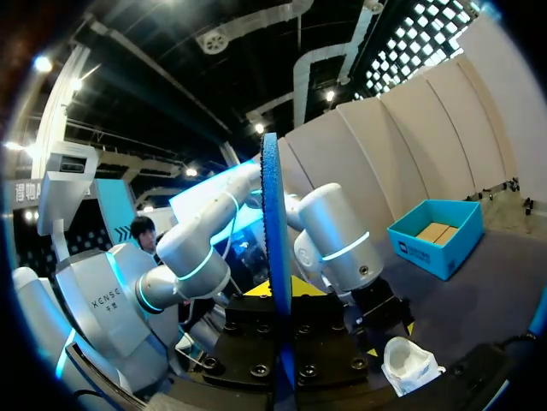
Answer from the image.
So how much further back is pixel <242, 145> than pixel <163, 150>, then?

1.63 meters

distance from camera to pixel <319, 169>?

1.91 meters

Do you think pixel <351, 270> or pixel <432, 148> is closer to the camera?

Pixel <351, 270>

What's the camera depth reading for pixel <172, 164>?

4.34 meters

